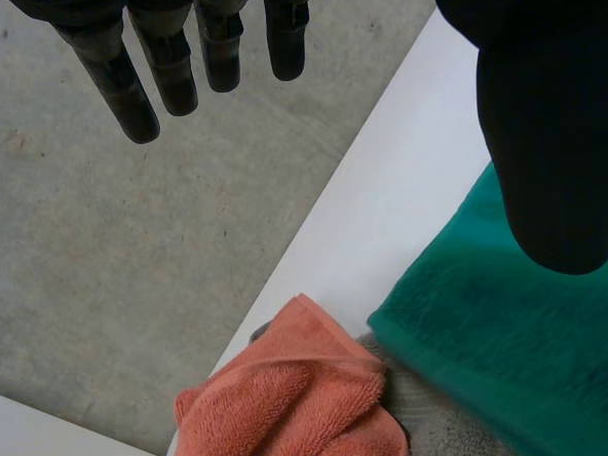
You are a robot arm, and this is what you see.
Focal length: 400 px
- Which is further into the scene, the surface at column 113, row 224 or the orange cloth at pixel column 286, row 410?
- I think the surface at column 113, row 224.
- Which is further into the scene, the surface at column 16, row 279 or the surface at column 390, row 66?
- I think the surface at column 390, row 66.
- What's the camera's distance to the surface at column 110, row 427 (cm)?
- I'd estimate 61.3 centimeters.
